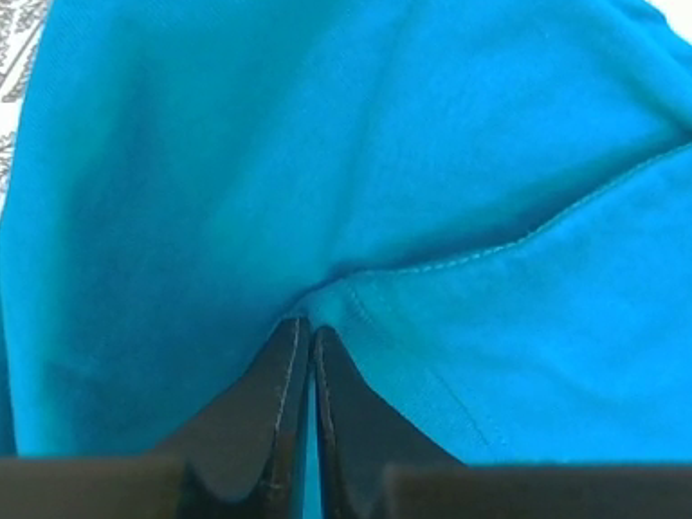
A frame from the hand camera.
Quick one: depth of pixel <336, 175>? 13.9 cm.
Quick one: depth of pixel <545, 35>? 14.2 cm.
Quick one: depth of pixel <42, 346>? 12.2 cm.
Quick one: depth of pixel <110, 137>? 11.6 cm.
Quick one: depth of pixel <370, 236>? 14.8 cm.
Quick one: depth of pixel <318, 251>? 14.4 cm.
